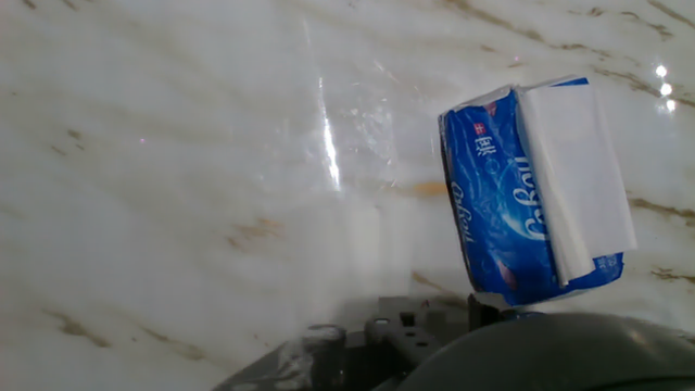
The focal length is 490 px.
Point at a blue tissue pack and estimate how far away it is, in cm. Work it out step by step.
Location: (493, 194)
Edge pixels: (477, 99), (558, 296)
Size in the image = sqrt((558 - 477)^2 + (296 - 99)^2) = 213 px
Physical size: about 14.2 cm
Depth = focal length * physical size / size in the image = 490 * 14.2 / 213 = 32.7 cm
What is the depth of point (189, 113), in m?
0.371
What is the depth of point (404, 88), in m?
0.375
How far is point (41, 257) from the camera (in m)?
0.364
